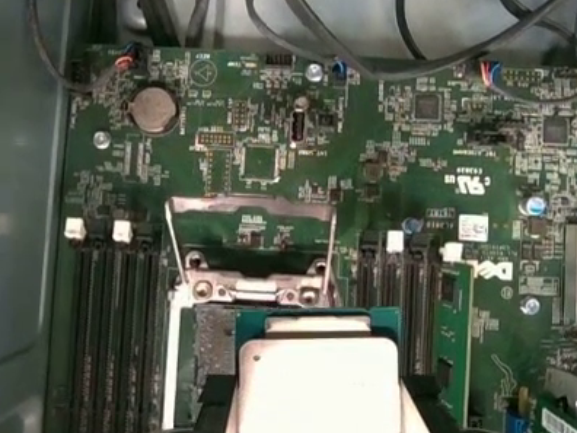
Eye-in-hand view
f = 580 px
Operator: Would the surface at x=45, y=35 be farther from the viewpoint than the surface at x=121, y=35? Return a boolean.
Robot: False
